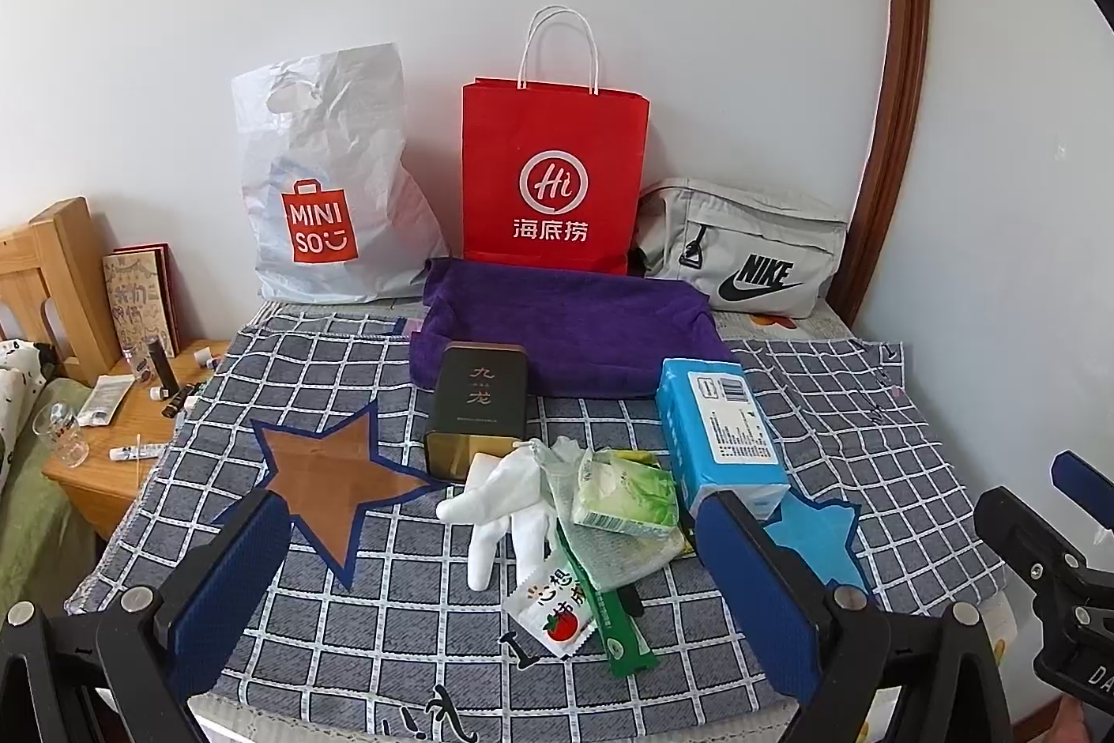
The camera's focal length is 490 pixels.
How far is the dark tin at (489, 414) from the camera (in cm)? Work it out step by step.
True size ~ 7.8 cm
Opposite edges: (430, 410), (526, 417)
Apparent size = sqrt((526 - 430)**2 + (417 - 410)**2) = 96 px
Depth = focal length * true size / apparent size = 490 * 7.8 / 96 = 39.8 cm
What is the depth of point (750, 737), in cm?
22.1
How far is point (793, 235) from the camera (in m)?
0.605
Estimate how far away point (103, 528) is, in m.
0.604
